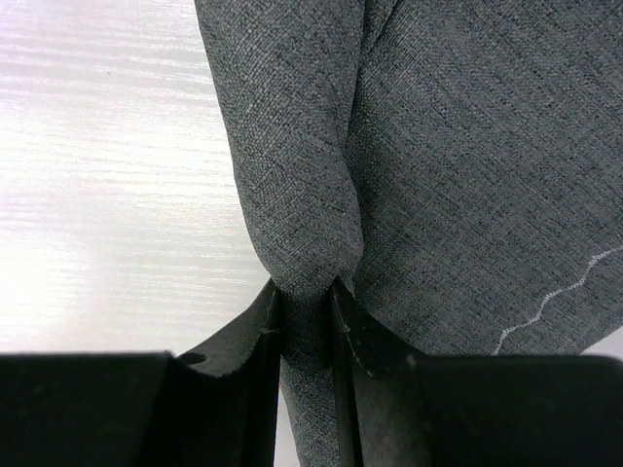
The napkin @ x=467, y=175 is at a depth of 139 millimetres.
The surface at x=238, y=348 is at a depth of 83 millimetres.
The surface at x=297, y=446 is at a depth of 156 millimetres.
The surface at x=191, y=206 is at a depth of 151 millimetres.
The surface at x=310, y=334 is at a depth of 138 millimetres.
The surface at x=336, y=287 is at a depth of 131 millimetres.
